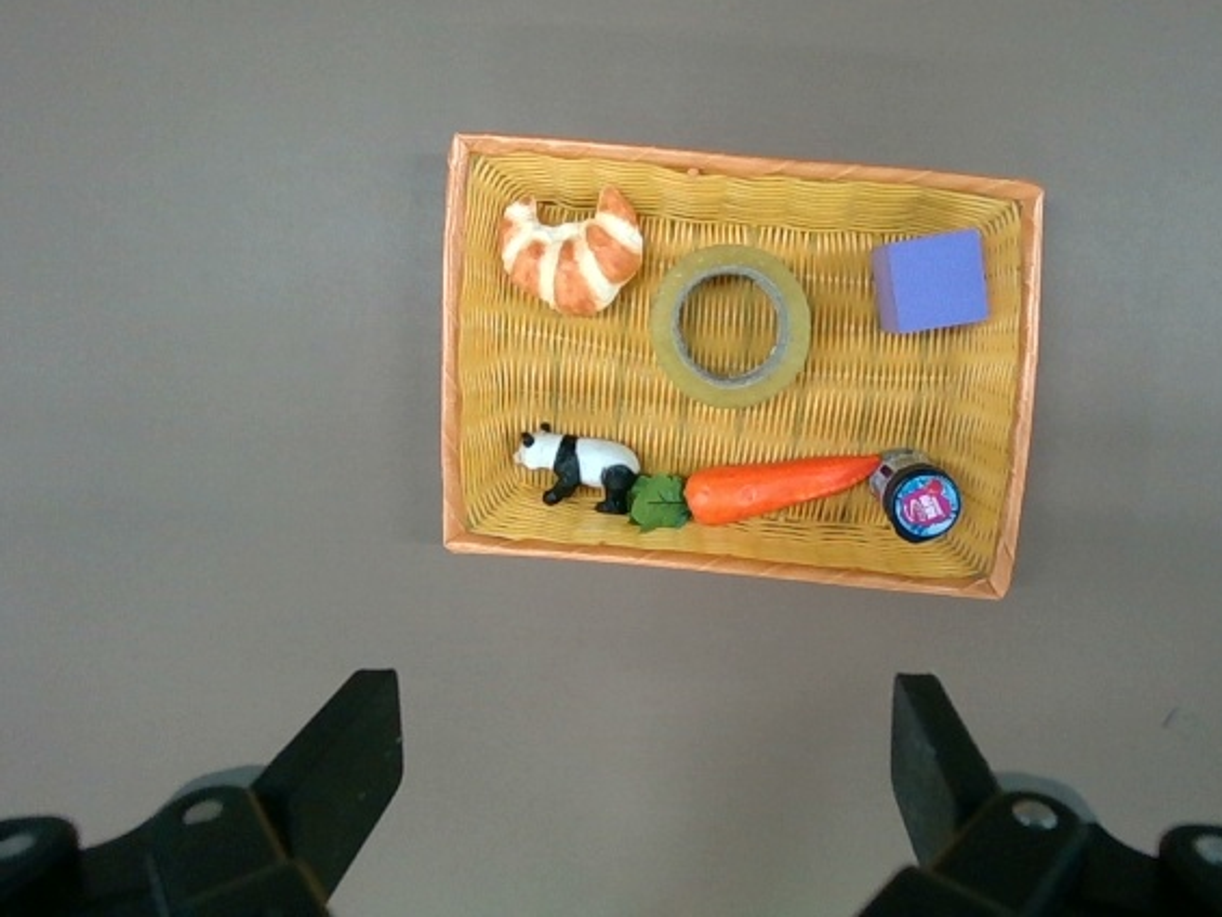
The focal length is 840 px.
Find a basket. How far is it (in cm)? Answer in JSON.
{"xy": [944, 392], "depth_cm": 61.7}
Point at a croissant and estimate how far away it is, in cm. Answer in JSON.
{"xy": [574, 267], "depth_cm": 57.3}
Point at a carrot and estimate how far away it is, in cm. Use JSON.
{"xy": [723, 494], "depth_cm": 60.5}
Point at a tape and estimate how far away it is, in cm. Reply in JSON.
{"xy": [727, 392], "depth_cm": 58.4}
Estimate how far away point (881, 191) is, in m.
0.561
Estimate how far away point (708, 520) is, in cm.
60.8
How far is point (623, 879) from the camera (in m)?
0.674
